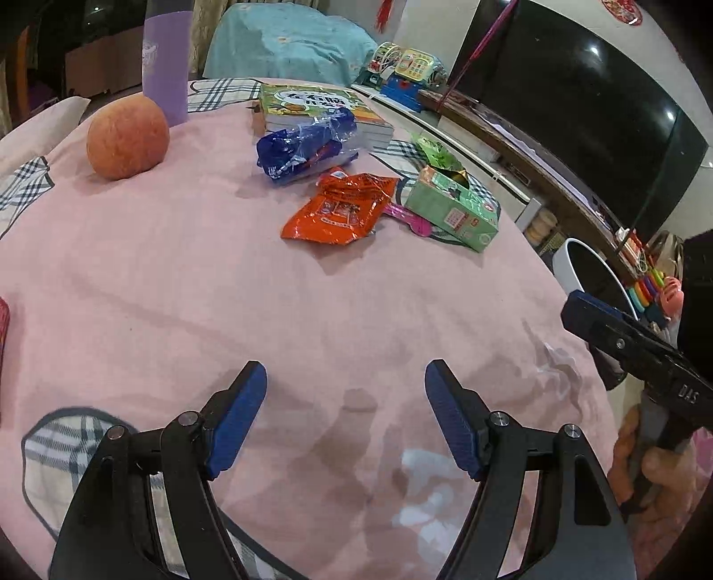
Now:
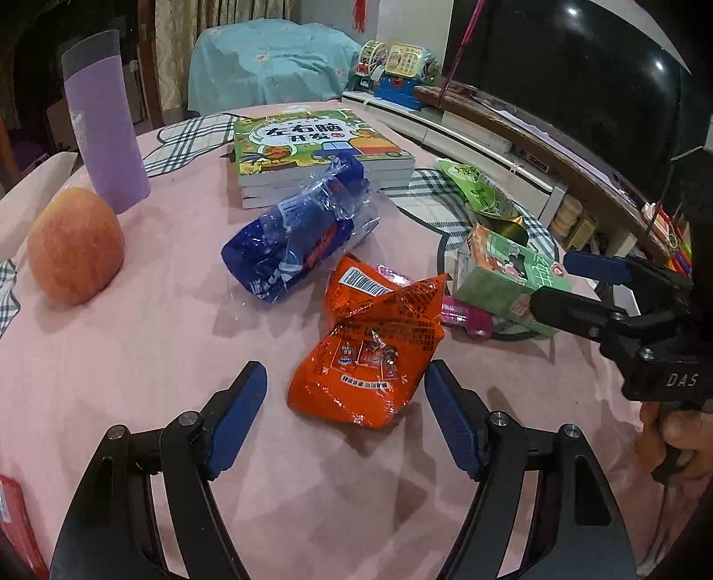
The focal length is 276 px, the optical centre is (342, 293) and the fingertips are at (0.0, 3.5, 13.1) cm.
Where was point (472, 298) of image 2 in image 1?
[416, 206]
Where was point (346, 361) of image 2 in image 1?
[325, 211]
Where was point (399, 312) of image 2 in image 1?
[365, 184]
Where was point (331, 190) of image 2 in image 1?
[332, 124]
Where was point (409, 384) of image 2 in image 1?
[365, 226]
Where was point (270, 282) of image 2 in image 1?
[282, 169]
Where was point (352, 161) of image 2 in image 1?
[348, 112]
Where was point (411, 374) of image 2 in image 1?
[366, 220]
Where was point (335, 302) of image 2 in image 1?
[324, 181]
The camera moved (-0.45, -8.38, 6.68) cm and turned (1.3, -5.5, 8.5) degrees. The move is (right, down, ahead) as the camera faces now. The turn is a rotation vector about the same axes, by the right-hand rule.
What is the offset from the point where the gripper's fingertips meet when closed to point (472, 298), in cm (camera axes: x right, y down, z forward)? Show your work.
Same point in image 1: (416, 206)
Lens distortion: too large to triangulate
Depth: about 15.8 cm
Right of the camera: about 8.0 cm
Down from the camera: about 0.4 cm
From the fingertips = (right, down, depth) - fingertips = (8.0, 0.4, 15.8) - (0.0, 3.5, 13.1) = (8.0, -3.1, 2.7) cm
Would closing now pinch that exact spot? no
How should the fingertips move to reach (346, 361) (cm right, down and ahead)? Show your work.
Same point in image 1: (325, 211)
Lens distortion: small
With the camera's turn undone = (325, 211) rotated by (-1.3, 5.5, -8.5) degrees = (340, 219)
Shift in y = 219 - 361 = -142 px
Pixels from centre = 219 - 293 = -74 px
Depth = (focal length * move down - pixels from centre * move ahead) / shift = (276 * (-8.38) - (-74) * 6.68) / (-142) = (-2312.88 - (-494.32)) / (-142) = -1818.56 / (-142) = 12.8 cm
Right of the camera = (x - centre x) * depth / focal length = (346 - 342) * 12.8 / 276 = 0.2 cm
Down from the camera = (y - centre y) * depth / focal length = (361 - 293) * 12.8 / 276 = 3.2 cm
From the fingertips = (right, down, depth) - fingertips = (0.2, 3.2, 12.8) - (0.0, 3.5, 13.1) = (0.2, -0.3, -0.3) cm
Would closing now pinch that exact spot? yes
